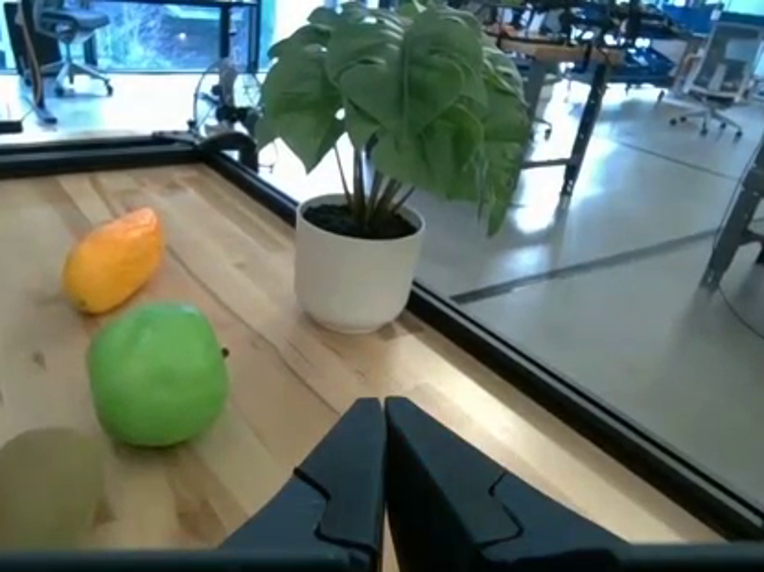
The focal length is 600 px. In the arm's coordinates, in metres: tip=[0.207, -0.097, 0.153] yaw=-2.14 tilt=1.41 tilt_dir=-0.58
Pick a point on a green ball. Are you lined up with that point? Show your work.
Green ball: at (159, 374)
Where the gripper would land if lowered straight down: below the image
Gap right in the image ≈ -0.092 m
Gap up in the image ≈ 0.161 m
Image right, in the arm's axes = (cos(yaw), sin(yaw)) = (cos(-2.14), sin(-2.14)) = (-0.539, -0.842)
Image up, in the arm's axes = (-sin(yaw), cos(yaw)) = (0.842, -0.539)
Move = gap right × image right + gap up × image up = -0.092 × (-0.539, -0.842) + 0.161 × (0.842, -0.539) = (0.185, -0.009) m
New position = tip + move = (0.207, -0.097) + (0.185, -0.009) = (0.392, -0.106) m
Distance to move = √(0.185² + (-0.009)²) = 0.185 m
Lined up (within 0.02 m)? 0.185 ≥ 0.02, so no
